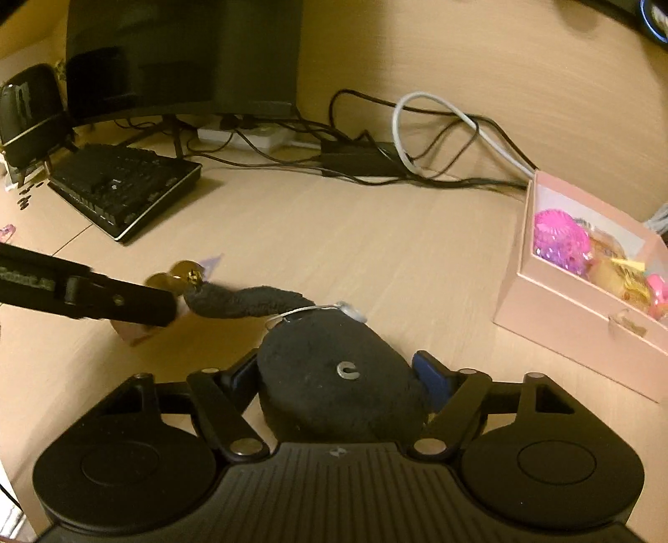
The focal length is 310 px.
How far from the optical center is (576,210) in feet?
0.882

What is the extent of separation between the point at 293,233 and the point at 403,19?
0.308 m

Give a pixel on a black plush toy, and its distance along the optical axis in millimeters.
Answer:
[338,376], 103 millimeters

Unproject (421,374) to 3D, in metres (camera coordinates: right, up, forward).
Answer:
(0.033, -0.032, 0.114)

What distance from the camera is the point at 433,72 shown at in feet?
1.025

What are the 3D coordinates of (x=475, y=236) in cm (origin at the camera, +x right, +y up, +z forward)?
(14.4, 5.3, 29.7)

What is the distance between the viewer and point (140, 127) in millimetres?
554

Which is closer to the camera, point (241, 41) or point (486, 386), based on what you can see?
point (486, 386)

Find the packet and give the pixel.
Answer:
(175, 284)

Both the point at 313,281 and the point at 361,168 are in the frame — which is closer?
the point at 313,281

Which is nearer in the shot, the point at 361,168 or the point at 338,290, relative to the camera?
the point at 338,290

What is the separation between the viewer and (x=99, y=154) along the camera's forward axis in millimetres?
406

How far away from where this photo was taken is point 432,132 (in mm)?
368

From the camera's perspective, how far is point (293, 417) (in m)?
0.096

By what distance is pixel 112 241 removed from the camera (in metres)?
0.298

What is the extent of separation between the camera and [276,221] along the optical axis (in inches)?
12.28

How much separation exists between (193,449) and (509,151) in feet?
1.377

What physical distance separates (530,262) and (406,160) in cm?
20.8

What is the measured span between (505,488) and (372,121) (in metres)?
0.449
